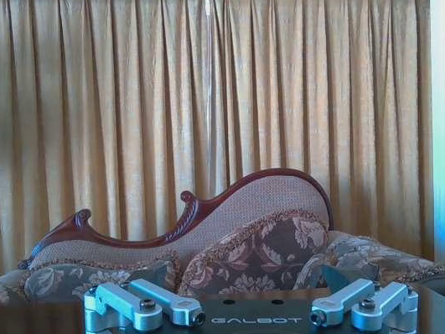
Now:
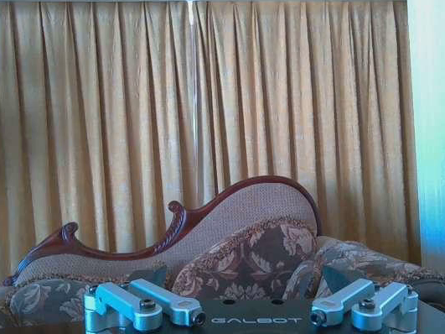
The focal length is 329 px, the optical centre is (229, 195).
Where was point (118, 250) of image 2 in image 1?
[130, 238]
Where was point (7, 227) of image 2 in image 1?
[23, 213]
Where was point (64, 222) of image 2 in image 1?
[77, 209]
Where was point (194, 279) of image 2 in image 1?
[205, 269]
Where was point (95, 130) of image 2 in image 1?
[109, 119]
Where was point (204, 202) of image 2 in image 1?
[215, 193]
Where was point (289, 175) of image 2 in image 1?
[302, 169]
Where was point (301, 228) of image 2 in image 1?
[313, 221]
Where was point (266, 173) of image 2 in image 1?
[278, 166]
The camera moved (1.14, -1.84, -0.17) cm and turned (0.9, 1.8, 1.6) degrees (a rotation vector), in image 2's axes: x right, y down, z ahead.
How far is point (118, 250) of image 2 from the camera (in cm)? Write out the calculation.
Match in image 1: (130, 238)
Lens distortion: small
Without the rotation = (130, 238) rotated by (-0.9, -1.8, -1.6) degrees = (120, 247)
Parallax in y = 247 − 250 = -3 px, too small to triangulate
Estimated depth ≈ 228.9 cm
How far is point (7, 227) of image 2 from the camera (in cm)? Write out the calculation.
Match in image 1: (23, 213)
Lens distortion: small
Without the rotation = (23, 213) rotated by (-0.9, -1.8, -1.6) degrees = (9, 225)
Parallax in x = 9 − 7 = 2 px, too small to triangulate
Estimated depth ≈ 222.9 cm
